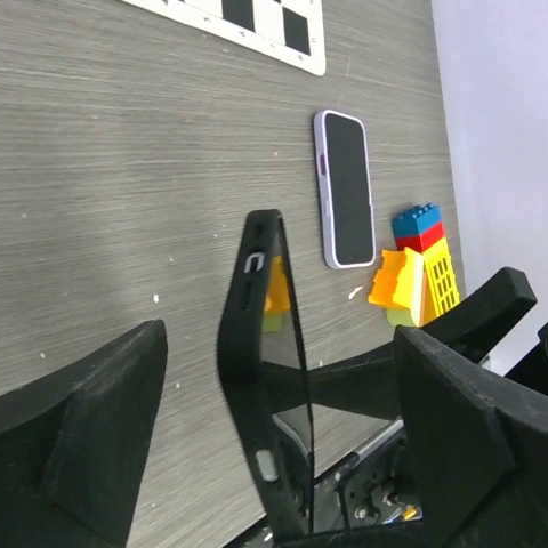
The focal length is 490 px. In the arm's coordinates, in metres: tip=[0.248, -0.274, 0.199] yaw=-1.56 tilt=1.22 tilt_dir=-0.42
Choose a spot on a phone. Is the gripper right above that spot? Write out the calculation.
Phone: at (345, 200)
Spot straight below the gripper: (26, 343)
Error right in the picture ≈ 0.278 m
Error up in the picture ≈ 0.142 m
Picture right, in the arm's axes = (cos(yaw), sin(yaw)) = (cos(-1.56), sin(-1.56)) = (0.011, -1.000)
Picture up, in the arm's axes = (-sin(yaw), cos(yaw)) = (1.000, 0.011)
Move = error right · picture right + error up · picture up = 0.278 · (0.011, -1.000) + 0.142 · (1.000, 0.011) = (0.145, -0.276) m
Target = tip + move = (0.248, -0.274) + (0.145, -0.276) = (0.393, -0.550) m
Distance to move = √(0.145² + (-0.276)²) = 0.312 m
Lined up (within 0.02 m)? 0.312 ≥ 0.02, so no
